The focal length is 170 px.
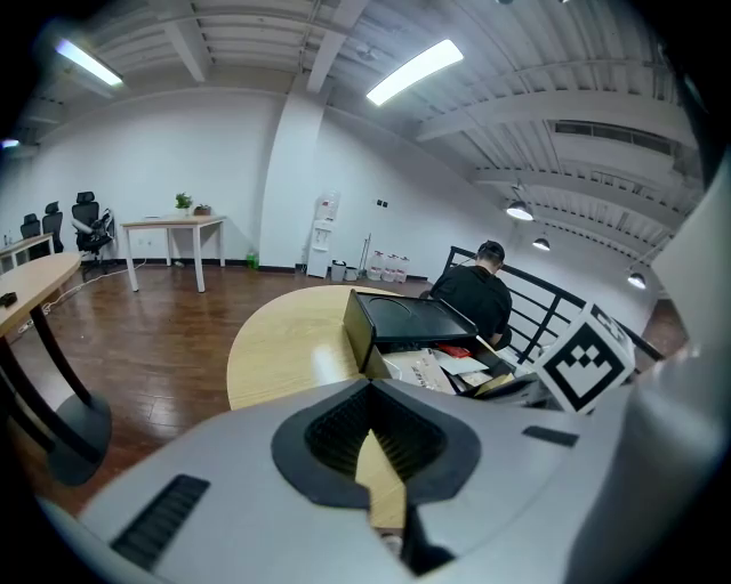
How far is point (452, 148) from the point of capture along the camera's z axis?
2644 millimetres

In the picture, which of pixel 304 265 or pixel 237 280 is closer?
pixel 237 280

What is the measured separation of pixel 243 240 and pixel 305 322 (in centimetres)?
265.2

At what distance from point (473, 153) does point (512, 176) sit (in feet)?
2.953

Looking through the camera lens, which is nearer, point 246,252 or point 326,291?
point 326,291

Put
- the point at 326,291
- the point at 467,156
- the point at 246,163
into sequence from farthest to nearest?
1. the point at 467,156
2. the point at 246,163
3. the point at 326,291

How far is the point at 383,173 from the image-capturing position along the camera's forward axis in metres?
2.565

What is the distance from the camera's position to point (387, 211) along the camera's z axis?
9.544 ft

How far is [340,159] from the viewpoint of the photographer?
2.219 metres

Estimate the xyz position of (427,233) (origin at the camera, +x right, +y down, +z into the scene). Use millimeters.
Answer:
(1273, -1290, 3431)

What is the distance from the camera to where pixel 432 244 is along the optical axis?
11.827ft

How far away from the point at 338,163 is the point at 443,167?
2.177 meters

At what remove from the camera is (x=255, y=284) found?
192.9 cm

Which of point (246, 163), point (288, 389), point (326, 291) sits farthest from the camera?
point (246, 163)

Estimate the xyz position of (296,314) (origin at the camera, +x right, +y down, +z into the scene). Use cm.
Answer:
(-15.8, 4.5, 36.6)

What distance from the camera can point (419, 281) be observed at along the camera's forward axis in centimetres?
385.1

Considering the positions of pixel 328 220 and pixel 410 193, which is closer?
pixel 328 220

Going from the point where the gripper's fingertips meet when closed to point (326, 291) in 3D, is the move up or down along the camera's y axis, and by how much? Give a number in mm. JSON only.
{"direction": "up", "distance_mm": 61}

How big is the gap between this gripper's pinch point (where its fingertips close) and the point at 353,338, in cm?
19.5

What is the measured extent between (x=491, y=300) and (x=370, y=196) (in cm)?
252.0

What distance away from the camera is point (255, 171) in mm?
1843

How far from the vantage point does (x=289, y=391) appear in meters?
0.198

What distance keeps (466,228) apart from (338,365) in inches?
185.61

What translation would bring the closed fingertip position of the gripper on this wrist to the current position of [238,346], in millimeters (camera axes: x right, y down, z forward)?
(-219, 32, 127)

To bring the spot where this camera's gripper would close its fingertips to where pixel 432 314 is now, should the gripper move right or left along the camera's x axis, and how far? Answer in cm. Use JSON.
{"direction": "right", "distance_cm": 13.0}

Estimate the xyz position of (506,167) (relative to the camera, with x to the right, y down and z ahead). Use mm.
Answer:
(2828, -2593, 2458)

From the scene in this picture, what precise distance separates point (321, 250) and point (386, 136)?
2.229 metres
